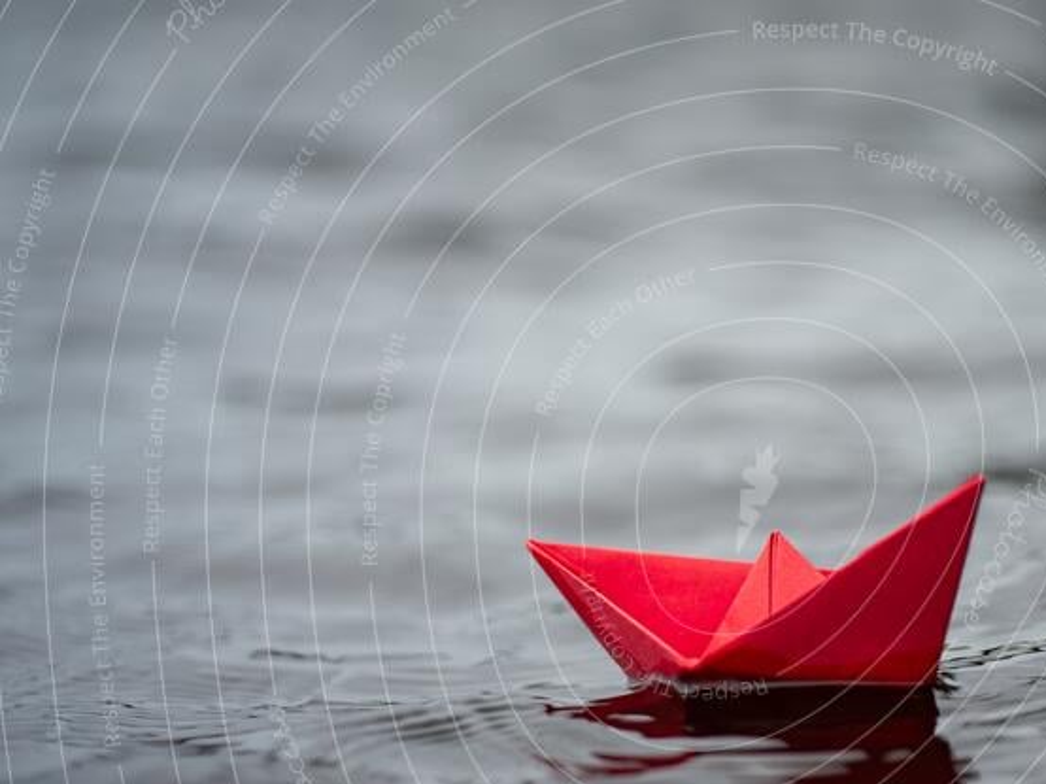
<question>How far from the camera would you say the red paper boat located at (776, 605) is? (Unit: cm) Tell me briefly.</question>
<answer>Estimated at 92.0 centimetres.</answer>
